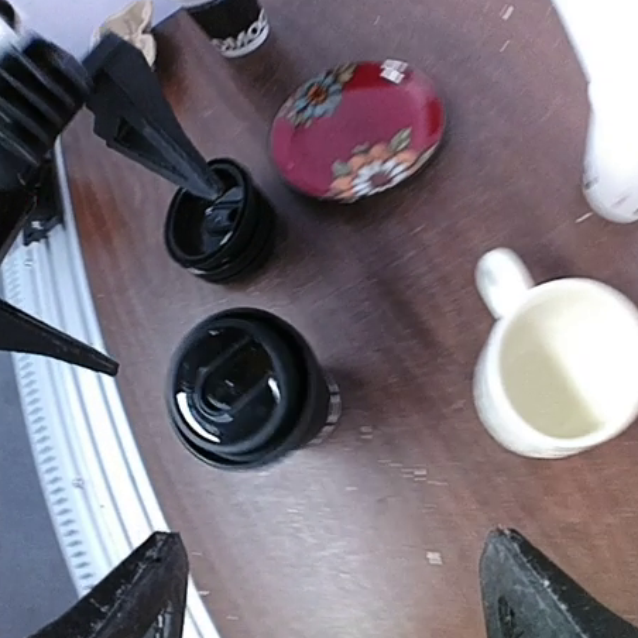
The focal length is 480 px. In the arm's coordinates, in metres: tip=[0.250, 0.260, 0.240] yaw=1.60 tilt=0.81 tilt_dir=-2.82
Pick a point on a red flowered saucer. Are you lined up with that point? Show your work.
Red flowered saucer: at (362, 126)
Going straight down, the gripper lands at: (436, 499)
Offset right in the picture: about -0.035 m
Offset up in the picture: about 0.310 m
Picture right, in the arm's axes = (cos(yaw), sin(yaw)) = (cos(1.60), sin(1.60)) = (-0.029, 1.000)
Picture up, in the arm's axes = (-sin(yaw), cos(yaw)) = (-1.000, -0.029)
Move = offset right * picture right + offset up * picture up = -0.035 * (-0.029, 1.000) + 0.310 * (-1.000, -0.029) = (-0.309, -0.044) m
Target = tip + move = (0.250, 0.260) + (-0.309, -0.044) = (-0.059, 0.216) m
Length of the move = sqrt((-0.309)^2 + (-0.044)^2) = 0.312 m
Lined up (within 0.02 m)? 0.312 >= 0.02, so no
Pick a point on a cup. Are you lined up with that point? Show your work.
Cup: at (565, 369)
Going straight down, the gripper lands at: (436, 499)
Offset right in the picture: about 0.094 m
Offset up in the picture: about 0.077 m
Picture right, in the arm's axes = (cos(yaw), sin(yaw)) = (cos(1.60), sin(1.60)) = (-0.029, 1.000)
Picture up, in the arm's axes = (-sin(yaw), cos(yaw)) = (-1.000, -0.029)
Move = offset right * picture right + offset up * picture up = 0.094 * (-0.029, 1.000) + 0.077 * (-1.000, -0.029) = (-0.080, 0.092) m
Target = tip + move = (0.250, 0.260) + (-0.080, 0.092) = (0.170, 0.352) m
Length of the move = sqrt((-0.080)^2 + 0.092^2) = 0.122 m
Lined up (within 0.02 m)? 0.122 >= 0.02, so no
